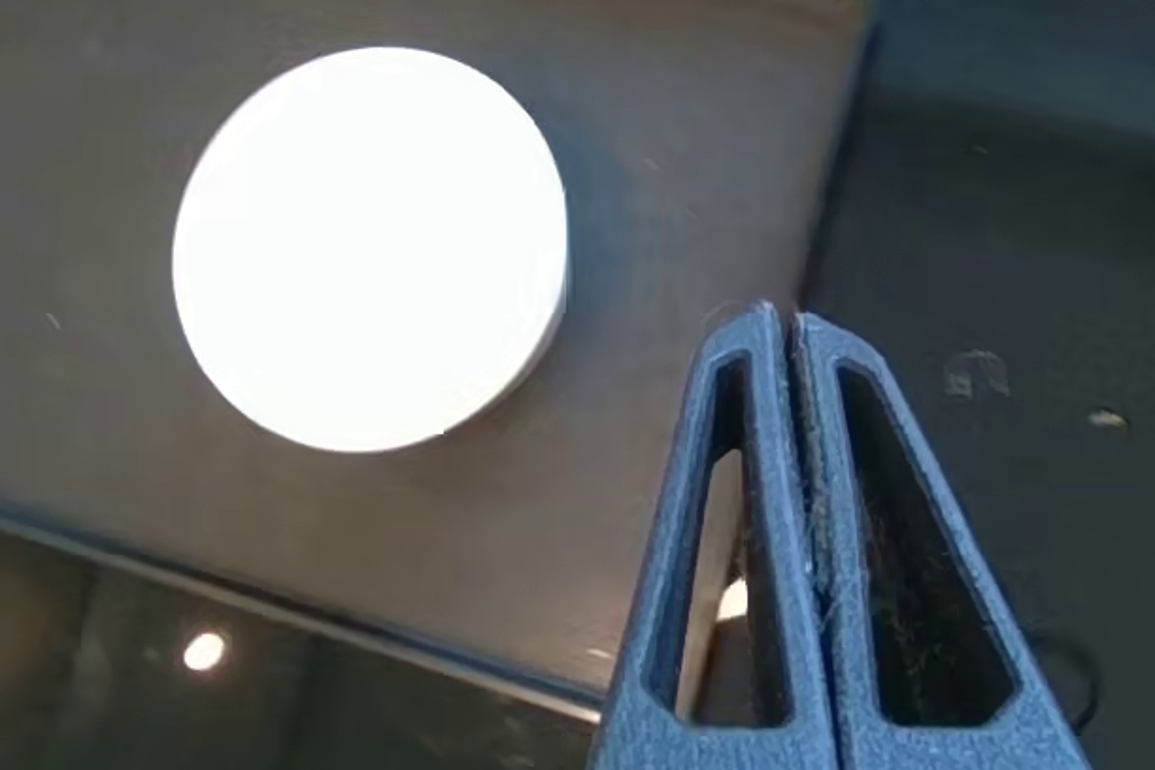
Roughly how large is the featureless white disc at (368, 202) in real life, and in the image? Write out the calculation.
Physical size ≈ 12.9 cm
Endpoints: (368, 48), (368, 453)
Size in the image = 453 − 48 = 405 px
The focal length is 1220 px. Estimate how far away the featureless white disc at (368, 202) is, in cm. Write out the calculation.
Distance from the camera = focal length × physical size / size in the image = 1220 × 12.9 / 405 = 38.9 cm
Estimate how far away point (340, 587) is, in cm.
39.8
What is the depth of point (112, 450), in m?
0.423
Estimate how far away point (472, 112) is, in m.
0.376
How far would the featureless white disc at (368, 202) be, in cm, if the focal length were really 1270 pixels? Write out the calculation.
Distance from the camera = focal length × physical size / size in the image = 1270 × 12.9 / 405 = 40.5 cm
